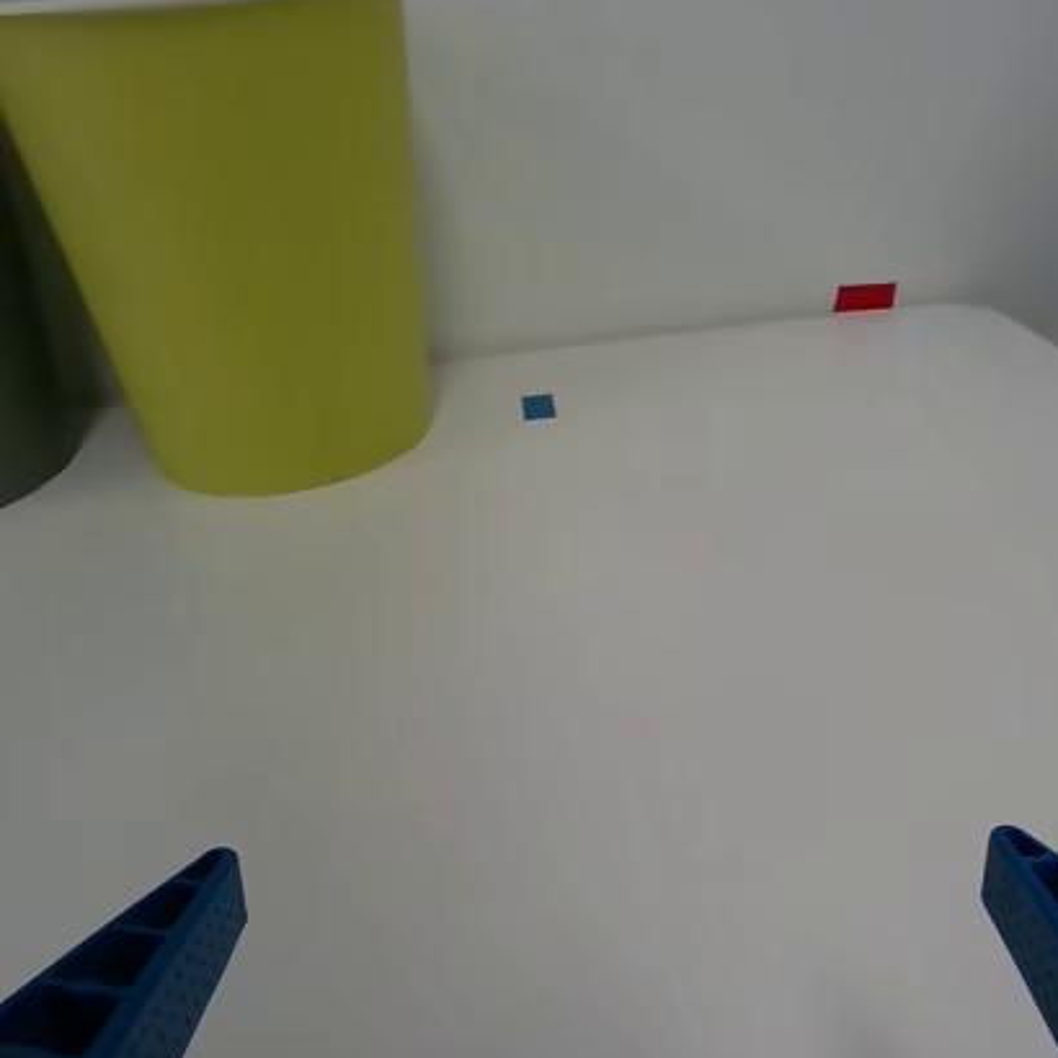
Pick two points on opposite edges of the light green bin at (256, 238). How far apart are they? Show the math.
Real size ≈ 23.3 cm
Edge pixels: (196, 1), (232, 495)
Apparent size = √((232 - 196)² + (495 - 1)²) = 495 px
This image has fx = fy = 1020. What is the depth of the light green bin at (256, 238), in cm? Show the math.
Depth = focal length × real size / apparent size = 1020 × 23.3 / 495 = 48.0 cm
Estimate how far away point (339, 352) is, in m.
0.519
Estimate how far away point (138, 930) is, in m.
0.138
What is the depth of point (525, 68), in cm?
60.8
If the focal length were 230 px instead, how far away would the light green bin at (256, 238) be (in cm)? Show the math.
Depth = focal length × real size / apparent size = 230 × 23.3 / 495 = 10.8 cm
